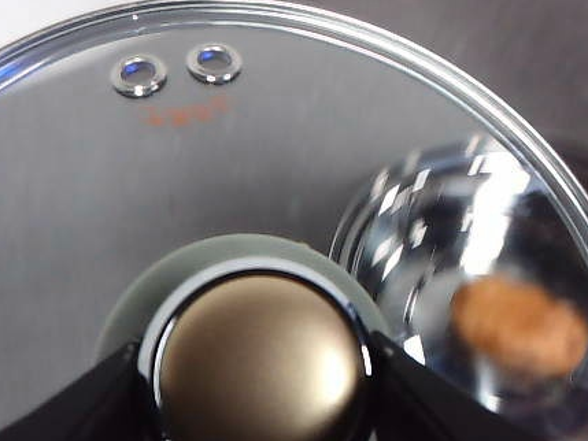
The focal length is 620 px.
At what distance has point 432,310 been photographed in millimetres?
462

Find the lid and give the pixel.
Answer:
(17, 214)

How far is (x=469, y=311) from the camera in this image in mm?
454

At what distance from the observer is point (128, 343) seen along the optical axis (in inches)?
4.81

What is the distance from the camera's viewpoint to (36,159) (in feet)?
1.975

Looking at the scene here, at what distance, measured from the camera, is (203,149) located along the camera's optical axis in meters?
0.569

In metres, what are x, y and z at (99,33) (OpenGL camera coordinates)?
(-0.063, 0.060, -0.198)

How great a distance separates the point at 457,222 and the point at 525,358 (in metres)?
0.109

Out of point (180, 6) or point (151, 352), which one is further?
point (180, 6)

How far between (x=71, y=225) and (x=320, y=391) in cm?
51.7

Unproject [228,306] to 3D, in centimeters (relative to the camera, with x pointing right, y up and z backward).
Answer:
(-1.2, -1.6, -11.2)

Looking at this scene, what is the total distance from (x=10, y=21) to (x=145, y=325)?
2.262ft

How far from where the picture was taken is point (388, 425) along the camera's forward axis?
0.367 feet

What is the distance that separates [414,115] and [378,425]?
48.1cm

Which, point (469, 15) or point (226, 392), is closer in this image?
point (226, 392)

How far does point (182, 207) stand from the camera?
1.818ft

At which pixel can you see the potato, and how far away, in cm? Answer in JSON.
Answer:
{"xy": [521, 328], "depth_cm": 44.0}

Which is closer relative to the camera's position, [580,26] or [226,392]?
[226,392]

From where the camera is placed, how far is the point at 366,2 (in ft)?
2.512
